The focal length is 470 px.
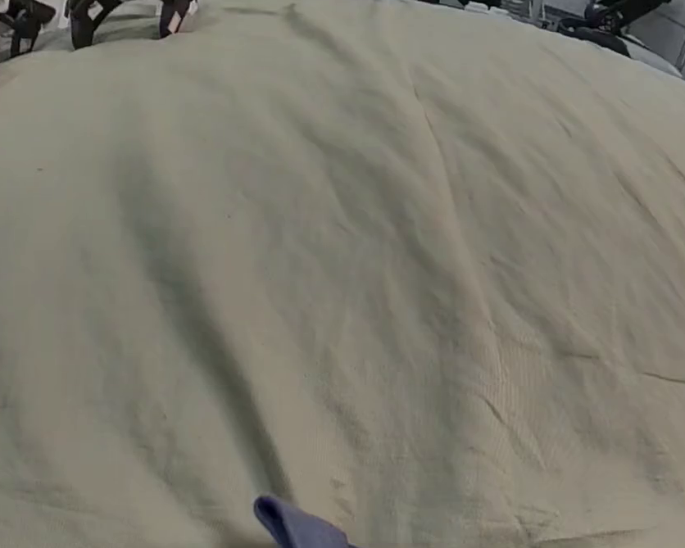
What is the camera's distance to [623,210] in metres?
0.229

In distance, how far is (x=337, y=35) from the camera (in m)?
0.427

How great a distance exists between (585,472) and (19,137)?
336mm

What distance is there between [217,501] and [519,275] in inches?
5.23

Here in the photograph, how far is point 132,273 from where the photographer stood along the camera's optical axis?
0.501 ft

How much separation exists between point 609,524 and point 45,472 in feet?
0.499

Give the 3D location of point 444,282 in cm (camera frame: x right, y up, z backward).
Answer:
(3.6, -0.2, -16.2)

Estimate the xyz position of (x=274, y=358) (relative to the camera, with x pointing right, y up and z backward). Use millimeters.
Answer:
(-19, -24, -130)

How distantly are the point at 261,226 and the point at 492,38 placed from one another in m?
0.497

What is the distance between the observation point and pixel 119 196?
0.189 metres

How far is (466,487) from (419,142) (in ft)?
0.619

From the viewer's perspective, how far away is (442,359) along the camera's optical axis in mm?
136

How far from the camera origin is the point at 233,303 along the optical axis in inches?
5.70

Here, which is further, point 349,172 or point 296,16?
point 296,16

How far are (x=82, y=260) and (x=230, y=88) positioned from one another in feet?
0.593

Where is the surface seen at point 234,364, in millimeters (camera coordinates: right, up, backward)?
(-30, -25, -127)

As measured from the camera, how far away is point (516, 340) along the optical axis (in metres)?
0.145

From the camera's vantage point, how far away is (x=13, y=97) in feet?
1.015

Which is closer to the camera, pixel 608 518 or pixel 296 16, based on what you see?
pixel 608 518

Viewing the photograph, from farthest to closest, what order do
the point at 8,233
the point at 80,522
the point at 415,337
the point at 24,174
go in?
the point at 24,174
the point at 8,233
the point at 415,337
the point at 80,522

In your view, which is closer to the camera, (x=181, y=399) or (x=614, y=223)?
(x=181, y=399)

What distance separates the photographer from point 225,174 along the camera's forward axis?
204 mm

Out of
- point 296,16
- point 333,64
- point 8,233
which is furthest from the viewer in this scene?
point 296,16
